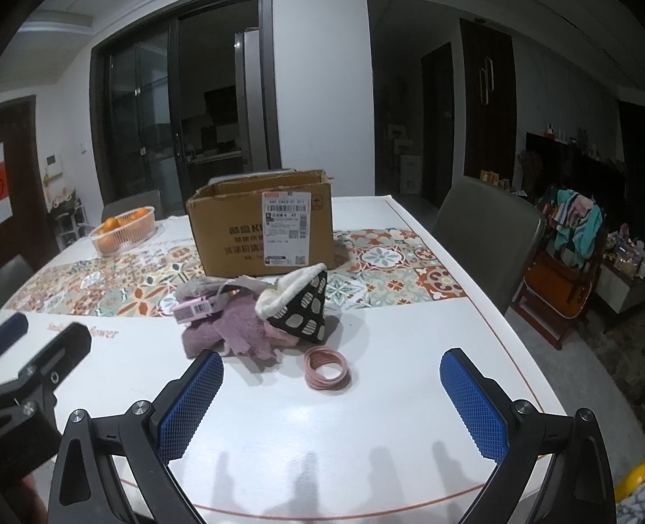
What's the as-the-crow-flies distance from pixel (316, 322) to pixel (456, 270)? Report lengths in mm.
282 mm
Tell me the distance between pixel (162, 260) and pixel (296, 69). Report lengths in mm.
1396 mm
What's the camera's distance to pixel (456, 270)? Report lengths in mm.
423 mm
Please report the distance between the lens and pixel (162, 260). Report lengths in mm.
556 mm
